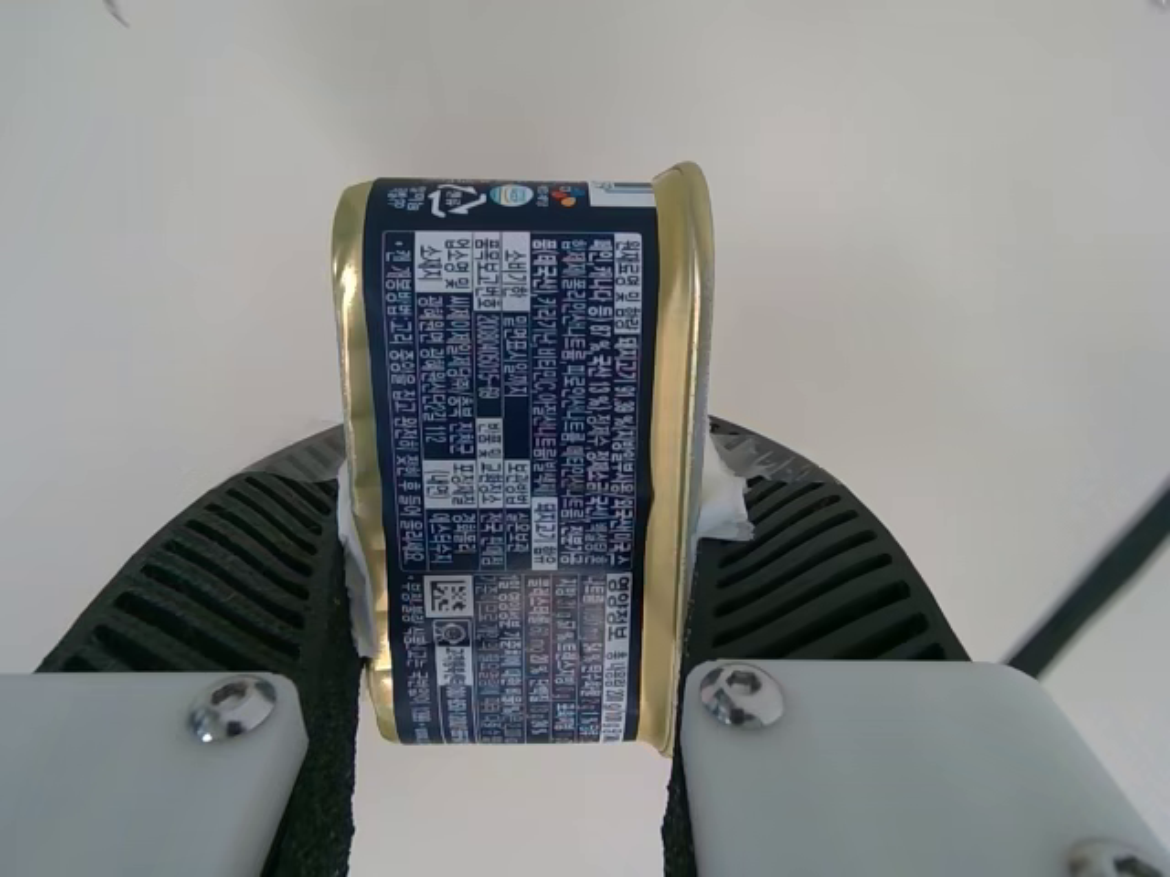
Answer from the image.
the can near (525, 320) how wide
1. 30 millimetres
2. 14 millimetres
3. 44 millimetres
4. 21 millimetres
3
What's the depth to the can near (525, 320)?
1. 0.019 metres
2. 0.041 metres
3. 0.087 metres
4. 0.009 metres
3
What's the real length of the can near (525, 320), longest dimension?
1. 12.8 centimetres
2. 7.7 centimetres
2
